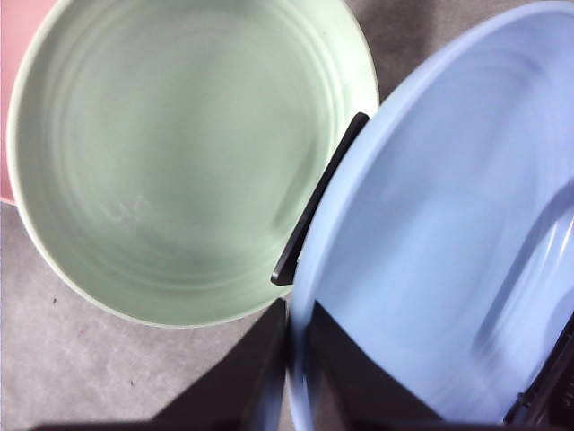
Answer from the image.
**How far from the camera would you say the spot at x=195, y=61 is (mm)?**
201 millimeters

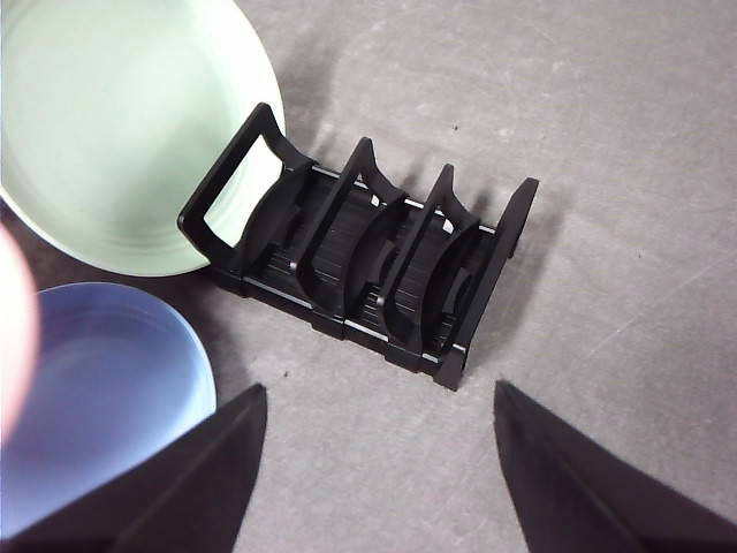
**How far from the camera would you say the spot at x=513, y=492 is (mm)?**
107 millimeters

